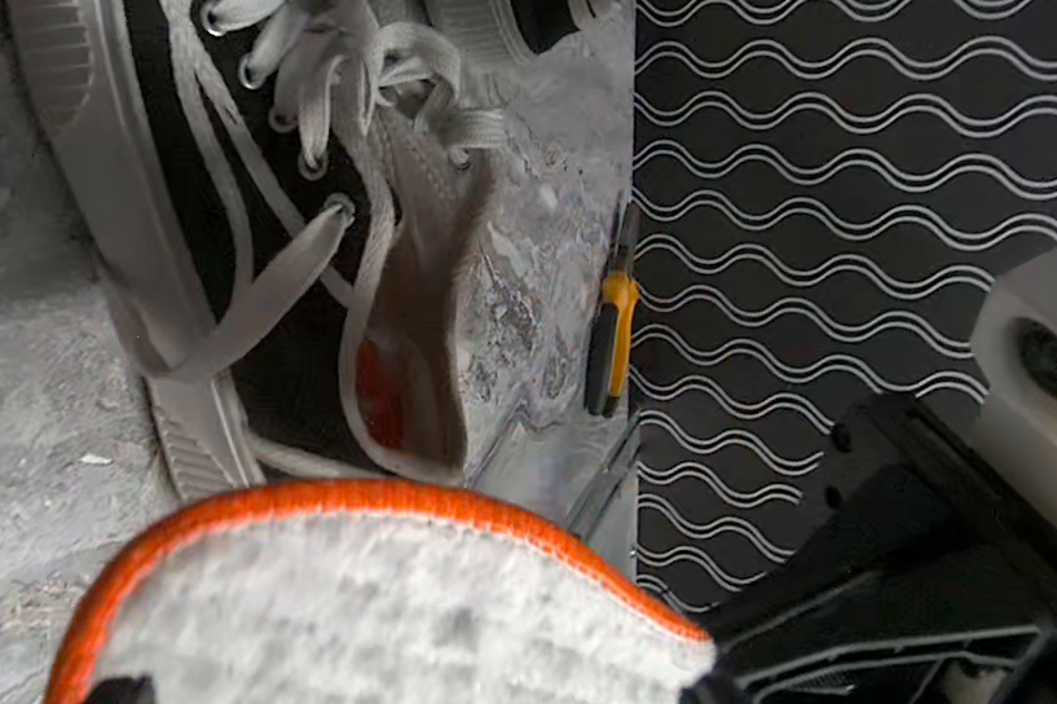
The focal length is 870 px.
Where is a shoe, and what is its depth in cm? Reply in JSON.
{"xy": [230, 100], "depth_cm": 22.1}
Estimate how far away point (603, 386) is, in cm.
67.5
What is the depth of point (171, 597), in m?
0.115
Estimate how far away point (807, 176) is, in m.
0.729
